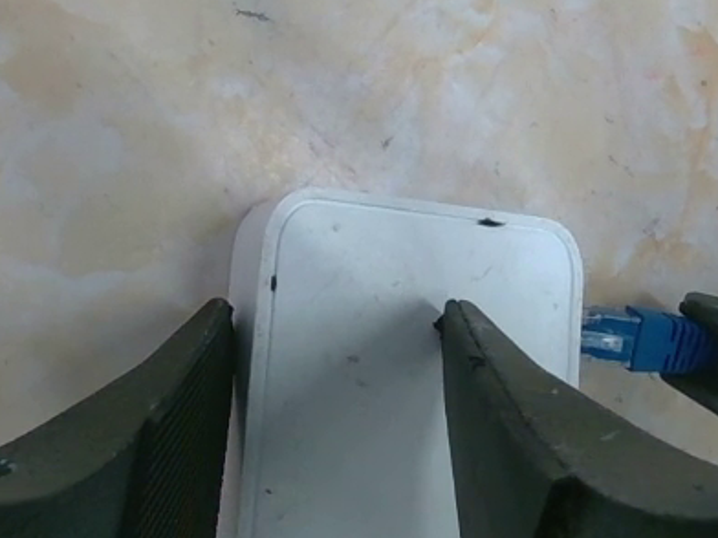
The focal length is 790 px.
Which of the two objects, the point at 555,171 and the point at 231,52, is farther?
the point at 555,171

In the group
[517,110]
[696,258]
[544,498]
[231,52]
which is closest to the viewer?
[544,498]

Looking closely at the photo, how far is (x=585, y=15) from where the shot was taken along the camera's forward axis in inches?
7.72

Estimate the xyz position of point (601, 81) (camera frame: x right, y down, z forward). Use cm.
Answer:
(6.1, -4.7, 19.7)

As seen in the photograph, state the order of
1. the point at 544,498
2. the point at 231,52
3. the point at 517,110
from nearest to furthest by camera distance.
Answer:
the point at 544,498
the point at 231,52
the point at 517,110

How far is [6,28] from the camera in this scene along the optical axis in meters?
0.144

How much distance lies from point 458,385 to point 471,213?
4.5 cm

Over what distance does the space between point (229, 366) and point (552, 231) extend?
70 mm

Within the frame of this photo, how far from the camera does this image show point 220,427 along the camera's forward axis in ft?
0.403

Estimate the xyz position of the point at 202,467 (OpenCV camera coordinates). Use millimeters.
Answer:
(-21, 27, 108)

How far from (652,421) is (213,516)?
12.6cm

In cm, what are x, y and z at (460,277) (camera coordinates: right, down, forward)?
(1.9, 0.1, 15.3)

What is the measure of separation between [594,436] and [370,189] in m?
0.096

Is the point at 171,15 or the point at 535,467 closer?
the point at 535,467

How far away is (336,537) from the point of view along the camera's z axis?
0.468 ft

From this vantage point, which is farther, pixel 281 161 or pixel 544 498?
pixel 281 161

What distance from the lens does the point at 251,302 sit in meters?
0.141

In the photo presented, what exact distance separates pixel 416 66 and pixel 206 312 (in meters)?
0.078

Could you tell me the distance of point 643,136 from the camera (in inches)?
7.95

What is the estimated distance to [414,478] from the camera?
5.85 inches

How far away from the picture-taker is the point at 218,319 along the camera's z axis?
133 millimetres

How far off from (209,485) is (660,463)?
0.205 feet

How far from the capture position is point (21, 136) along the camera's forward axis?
0.474ft
